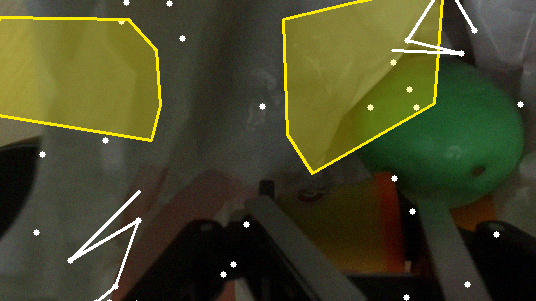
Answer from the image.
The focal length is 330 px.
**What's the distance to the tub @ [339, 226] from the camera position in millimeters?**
around 126 millimeters

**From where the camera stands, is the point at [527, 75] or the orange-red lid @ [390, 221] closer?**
the orange-red lid @ [390, 221]

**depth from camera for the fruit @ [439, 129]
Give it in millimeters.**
around 150 millimeters

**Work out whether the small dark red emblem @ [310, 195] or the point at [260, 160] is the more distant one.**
the point at [260, 160]

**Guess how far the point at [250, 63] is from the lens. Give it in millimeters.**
around 165 millimeters

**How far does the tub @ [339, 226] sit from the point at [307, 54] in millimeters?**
around 87 millimeters

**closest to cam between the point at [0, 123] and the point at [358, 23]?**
the point at [358, 23]

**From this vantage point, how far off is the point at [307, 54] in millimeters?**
around 164 millimeters

